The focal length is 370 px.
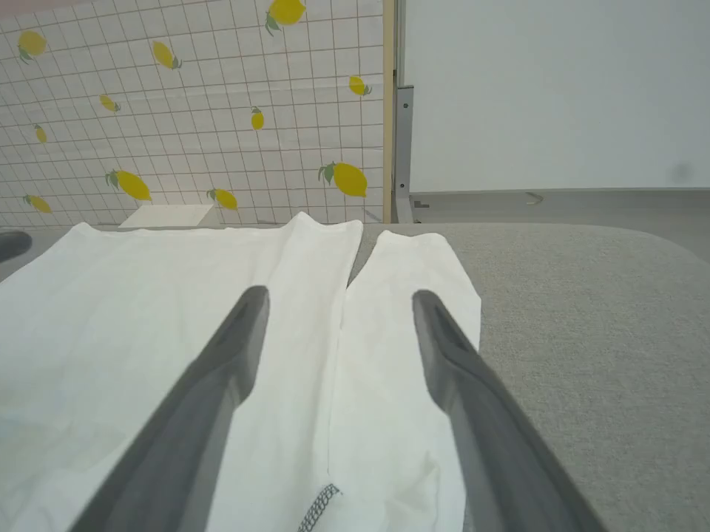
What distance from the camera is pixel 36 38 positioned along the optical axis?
71.9cm

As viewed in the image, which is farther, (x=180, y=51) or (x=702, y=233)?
(x=702, y=233)

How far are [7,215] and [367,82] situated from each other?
115.5 centimetres

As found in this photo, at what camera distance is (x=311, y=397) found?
228 millimetres

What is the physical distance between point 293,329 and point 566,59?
93.9 cm

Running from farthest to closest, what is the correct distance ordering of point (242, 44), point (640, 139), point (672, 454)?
point (640, 139)
point (242, 44)
point (672, 454)

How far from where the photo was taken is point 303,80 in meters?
0.755

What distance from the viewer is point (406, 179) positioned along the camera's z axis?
1.046m

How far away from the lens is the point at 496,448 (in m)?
0.067

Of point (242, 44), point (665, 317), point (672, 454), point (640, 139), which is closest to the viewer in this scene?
point (672, 454)

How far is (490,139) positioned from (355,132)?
38.5cm

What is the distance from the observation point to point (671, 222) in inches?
39.90

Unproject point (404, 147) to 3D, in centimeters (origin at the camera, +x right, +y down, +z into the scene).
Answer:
(13.1, -31.8, 99.4)

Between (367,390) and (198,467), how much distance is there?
18.2cm

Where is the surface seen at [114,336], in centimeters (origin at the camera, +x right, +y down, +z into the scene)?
(-19.1, 5.6, 27.4)

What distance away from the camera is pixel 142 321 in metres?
0.287

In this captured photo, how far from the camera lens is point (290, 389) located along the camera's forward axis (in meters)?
0.232

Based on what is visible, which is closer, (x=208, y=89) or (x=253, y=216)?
(x=208, y=89)

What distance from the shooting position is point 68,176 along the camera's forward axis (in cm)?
92.7

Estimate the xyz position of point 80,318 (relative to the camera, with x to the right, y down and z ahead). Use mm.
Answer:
(-233, 45, 292)

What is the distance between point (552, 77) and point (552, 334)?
2.770 ft

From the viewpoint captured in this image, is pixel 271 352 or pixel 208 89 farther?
pixel 208 89

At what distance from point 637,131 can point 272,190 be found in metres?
0.919
